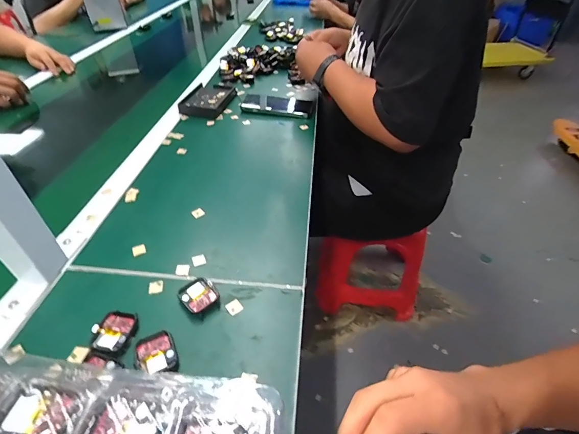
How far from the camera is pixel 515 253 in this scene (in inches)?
55.37

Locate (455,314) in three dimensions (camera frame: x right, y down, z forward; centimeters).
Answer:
(61.0, 35.7, 121.3)

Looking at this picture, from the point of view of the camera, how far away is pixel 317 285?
1.133 metres

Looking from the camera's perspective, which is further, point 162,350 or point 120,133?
point 120,133

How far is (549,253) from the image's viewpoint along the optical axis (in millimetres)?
1393

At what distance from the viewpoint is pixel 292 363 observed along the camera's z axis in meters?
0.333

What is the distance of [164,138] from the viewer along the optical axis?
65.7 cm

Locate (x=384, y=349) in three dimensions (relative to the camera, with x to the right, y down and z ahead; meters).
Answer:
(0.312, 0.437, 1.092)

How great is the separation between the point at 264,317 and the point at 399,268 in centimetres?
106.5

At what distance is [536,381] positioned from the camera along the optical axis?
30.9 centimetres

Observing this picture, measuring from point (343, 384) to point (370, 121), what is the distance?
802mm

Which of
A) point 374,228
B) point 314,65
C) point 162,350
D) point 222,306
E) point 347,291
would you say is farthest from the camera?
point 347,291

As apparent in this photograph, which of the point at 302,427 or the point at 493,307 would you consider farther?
the point at 493,307

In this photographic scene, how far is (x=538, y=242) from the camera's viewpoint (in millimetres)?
1410

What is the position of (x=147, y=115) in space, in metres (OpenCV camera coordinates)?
(-0.657, -0.471, 1.532)

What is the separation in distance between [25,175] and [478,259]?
1.704 metres

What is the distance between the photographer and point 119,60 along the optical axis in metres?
1.346

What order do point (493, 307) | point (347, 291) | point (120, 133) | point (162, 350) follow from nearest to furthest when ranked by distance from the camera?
point (162, 350), point (347, 291), point (493, 307), point (120, 133)

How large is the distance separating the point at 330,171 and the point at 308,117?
13.6 cm

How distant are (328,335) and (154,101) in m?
1.323

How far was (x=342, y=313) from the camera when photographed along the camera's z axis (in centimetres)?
120.6

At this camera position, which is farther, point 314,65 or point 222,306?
point 314,65

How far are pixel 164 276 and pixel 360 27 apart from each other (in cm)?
56.1
